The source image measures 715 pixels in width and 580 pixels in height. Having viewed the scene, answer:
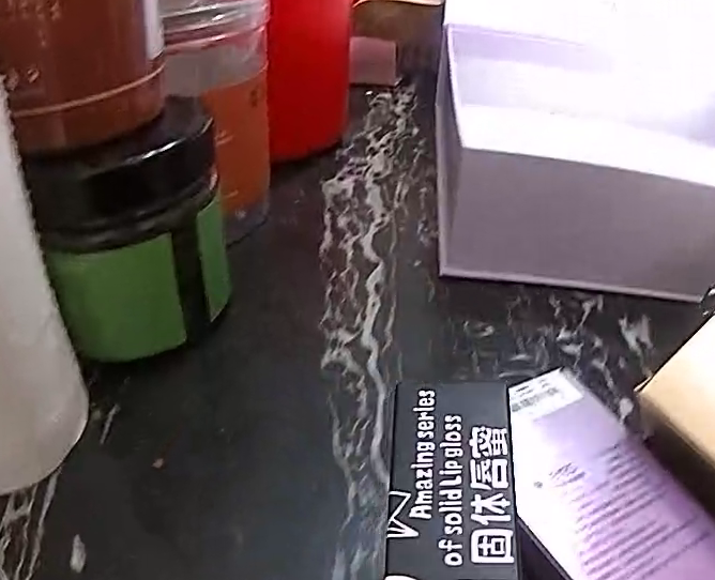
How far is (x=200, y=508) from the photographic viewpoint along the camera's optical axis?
0.579ft

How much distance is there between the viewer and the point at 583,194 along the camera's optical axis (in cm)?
24.4

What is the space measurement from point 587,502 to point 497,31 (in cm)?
34.3

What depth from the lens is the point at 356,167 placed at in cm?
35.8

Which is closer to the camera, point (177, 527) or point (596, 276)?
point (177, 527)

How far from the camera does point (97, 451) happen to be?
194 mm

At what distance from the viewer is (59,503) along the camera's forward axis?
17.7 cm

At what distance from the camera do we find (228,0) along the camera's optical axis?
0.241 meters

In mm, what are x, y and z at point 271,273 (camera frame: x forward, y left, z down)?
(271, 35, -8)

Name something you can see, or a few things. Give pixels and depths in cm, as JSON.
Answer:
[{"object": "black marble table", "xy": [192, 544], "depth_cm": 16.6}, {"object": "red canister", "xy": [293, 19], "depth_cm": 31.0}, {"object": "purple box", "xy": [625, 517], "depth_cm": 15.5}]

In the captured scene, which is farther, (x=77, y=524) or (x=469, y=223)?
(x=469, y=223)

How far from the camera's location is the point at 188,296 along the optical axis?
0.724 ft

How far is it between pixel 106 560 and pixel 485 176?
0.606 ft

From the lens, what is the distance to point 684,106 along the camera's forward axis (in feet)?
1.378

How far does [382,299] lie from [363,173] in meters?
0.115

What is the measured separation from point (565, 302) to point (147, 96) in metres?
0.177

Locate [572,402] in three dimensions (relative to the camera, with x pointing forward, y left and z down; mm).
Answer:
(189, -65, 33)

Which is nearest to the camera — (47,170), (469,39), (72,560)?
(72,560)
